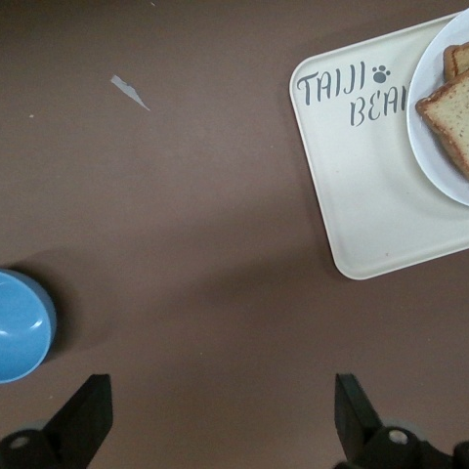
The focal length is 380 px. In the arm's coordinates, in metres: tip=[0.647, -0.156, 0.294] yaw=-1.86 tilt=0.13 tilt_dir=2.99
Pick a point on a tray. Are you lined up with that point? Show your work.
Tray: at (372, 205)
Spot straight below the gripper: (235, 237)
Gap right in the picture ≈ 0.166 m
Gap up in the picture ≈ 0.036 m
Picture right, in the arm's axes = (cos(yaw), sin(yaw)) = (cos(-1.86), sin(-1.86)) = (-0.285, -0.958)
Picture up, in the arm's axes = (-sin(yaw), cos(yaw)) = (0.958, -0.285)
Move = gap right × picture right + gap up × picture up = 0.166 × (-0.285, -0.958) + 0.036 × (0.958, -0.285) = (-0.013, -0.169) m
Target = tip + move = (0.647, -0.156) + (-0.013, -0.169) = (0.634, -0.325) m
Length of the move = √((-0.013)² + (-0.169)²) = 0.169 m
Lined up (within 0.02 m)? 0.169 ≥ 0.02, so no
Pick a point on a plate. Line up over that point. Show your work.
Plate: at (432, 166)
Spot straight below the gripper: (235, 237)
Gap right in the picture ≈ 0.223 m
Gap up in the picture ≈ 0.082 m
Picture right, in the arm's axes = (cos(yaw), sin(yaw)) = (cos(-1.86), sin(-1.86)) = (-0.285, -0.958)
Picture up, in the arm's axes = (-sin(yaw), cos(yaw)) = (0.958, -0.285)
Move = gap right × picture right + gap up × picture up = 0.223 × (-0.285, -0.958) + 0.082 × (0.958, -0.285) = (0.015, -0.237) m
Target = tip + move = (0.647, -0.156) + (0.015, -0.237) = (0.662, -0.393) m
Length of the move = √(0.015² + (-0.237)²) = 0.237 m
Lined up to begin with (within 0.02 m)? 0.237 ≥ 0.02, so no
